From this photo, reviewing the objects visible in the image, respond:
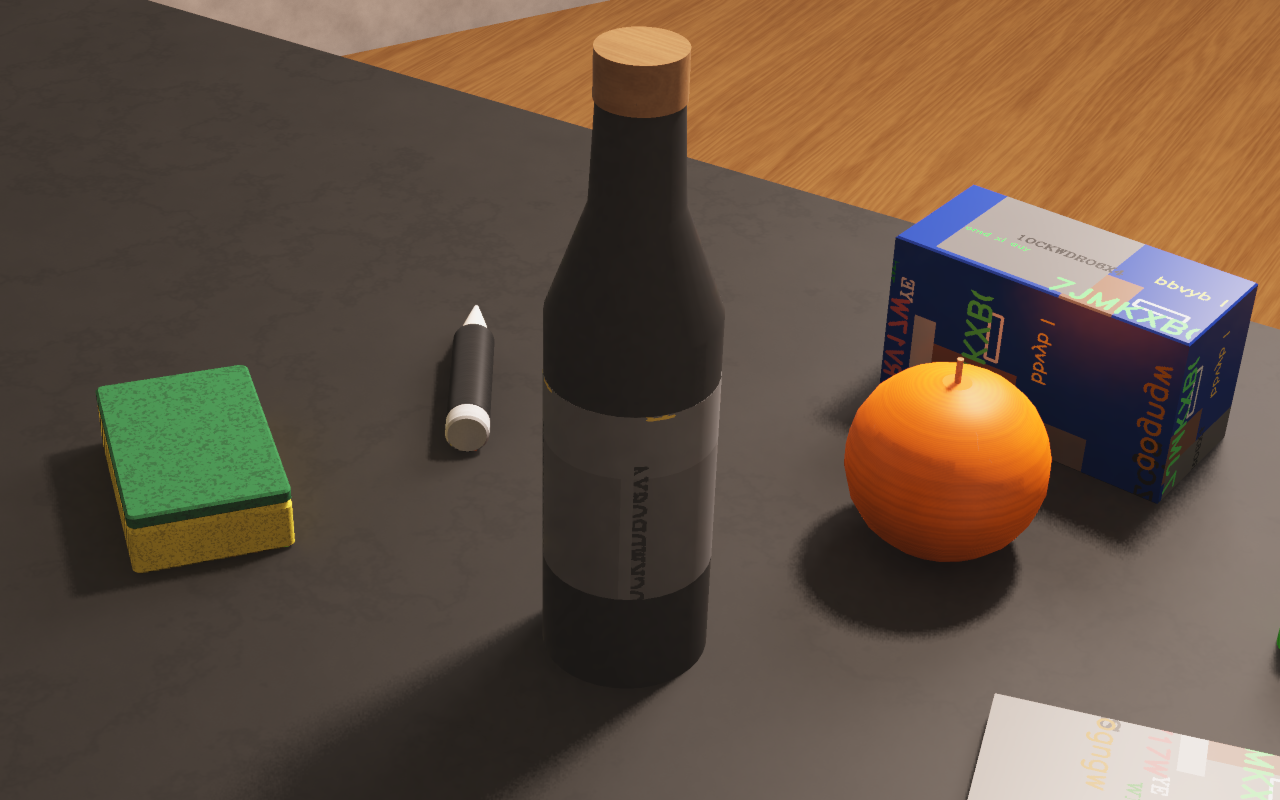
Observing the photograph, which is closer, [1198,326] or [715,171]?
[1198,326]

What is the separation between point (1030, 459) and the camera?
0.755m

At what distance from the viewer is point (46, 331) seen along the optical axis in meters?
0.913

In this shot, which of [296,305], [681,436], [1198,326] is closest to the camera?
[681,436]

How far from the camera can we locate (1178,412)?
0.802m

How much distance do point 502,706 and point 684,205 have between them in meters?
0.192

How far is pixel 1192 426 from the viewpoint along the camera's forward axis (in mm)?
824

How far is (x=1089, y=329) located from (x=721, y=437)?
0.158m

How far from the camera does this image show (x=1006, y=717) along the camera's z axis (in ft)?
2.299

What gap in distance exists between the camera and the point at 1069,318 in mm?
813

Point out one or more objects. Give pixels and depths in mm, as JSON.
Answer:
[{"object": "bottle", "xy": [631, 388], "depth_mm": 653}, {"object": "marker", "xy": [470, 385], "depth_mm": 852}]

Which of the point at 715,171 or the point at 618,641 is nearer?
the point at 618,641

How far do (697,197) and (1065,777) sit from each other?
443 millimetres

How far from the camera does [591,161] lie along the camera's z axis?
0.639 m

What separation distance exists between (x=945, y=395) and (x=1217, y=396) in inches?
5.79

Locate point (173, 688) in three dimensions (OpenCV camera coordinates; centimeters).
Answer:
(-16.4, 10.1, 71.6)

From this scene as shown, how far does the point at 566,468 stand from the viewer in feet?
2.235

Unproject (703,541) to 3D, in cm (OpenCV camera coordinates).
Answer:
(2.2, 4.9, 70.6)
